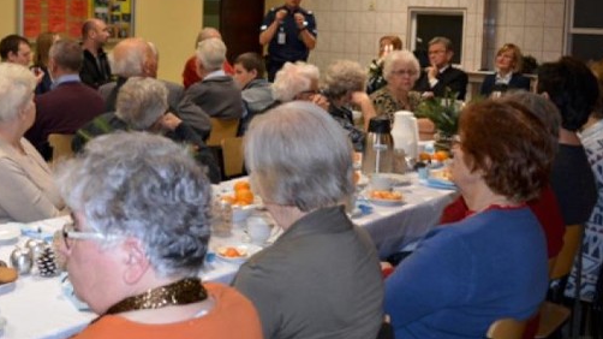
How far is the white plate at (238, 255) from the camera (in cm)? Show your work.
Edges: (209, 251), (261, 249)
Actual size ≈ 17.5 cm
Apparent size = √((261 - 209)² + (251 - 249)²) = 52 px
Focal length ≈ 810 px
Depth = focal length · actual size / apparent size = 810 · 17.5 / 52 = 272.6 cm
